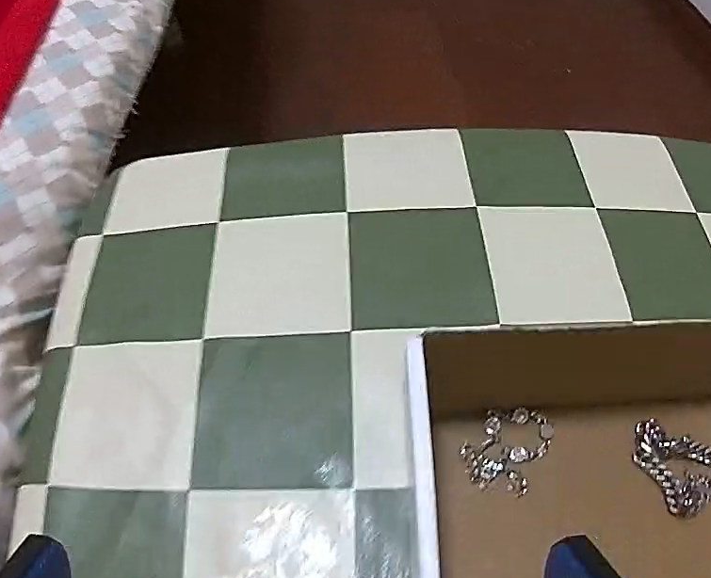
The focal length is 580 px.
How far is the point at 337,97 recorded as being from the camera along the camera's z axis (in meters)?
1.126

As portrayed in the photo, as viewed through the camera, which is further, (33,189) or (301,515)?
(33,189)

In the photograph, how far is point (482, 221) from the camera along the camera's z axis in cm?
33.0

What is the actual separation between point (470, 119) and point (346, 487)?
3.131ft

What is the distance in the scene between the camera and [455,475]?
0.245 meters

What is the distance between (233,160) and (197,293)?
0.107 metres

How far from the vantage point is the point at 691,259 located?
0.312m

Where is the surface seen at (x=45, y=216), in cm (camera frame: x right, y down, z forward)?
(-22.2, -5.9, 37.6)

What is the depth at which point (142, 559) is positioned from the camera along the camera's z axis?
0.748ft

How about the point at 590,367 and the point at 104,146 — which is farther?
the point at 104,146

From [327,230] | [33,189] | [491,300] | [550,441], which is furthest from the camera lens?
[33,189]

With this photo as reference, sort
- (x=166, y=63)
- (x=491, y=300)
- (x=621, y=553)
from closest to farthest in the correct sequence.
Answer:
(x=621, y=553) < (x=491, y=300) < (x=166, y=63)

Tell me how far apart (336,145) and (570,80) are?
99.4 cm

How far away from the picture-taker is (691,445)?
0.242 metres

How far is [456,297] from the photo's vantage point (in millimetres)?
302

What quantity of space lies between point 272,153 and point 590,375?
9.55 inches

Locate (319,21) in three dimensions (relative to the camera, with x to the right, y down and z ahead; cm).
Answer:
(-7.5, -66.4, 131.7)

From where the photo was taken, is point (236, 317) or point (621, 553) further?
point (236, 317)

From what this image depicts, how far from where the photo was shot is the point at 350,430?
10.32 inches

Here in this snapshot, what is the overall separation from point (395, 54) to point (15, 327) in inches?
42.85

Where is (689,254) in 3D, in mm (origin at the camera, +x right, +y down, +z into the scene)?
(206, -27, 314)

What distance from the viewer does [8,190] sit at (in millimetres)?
361

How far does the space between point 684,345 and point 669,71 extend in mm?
1306
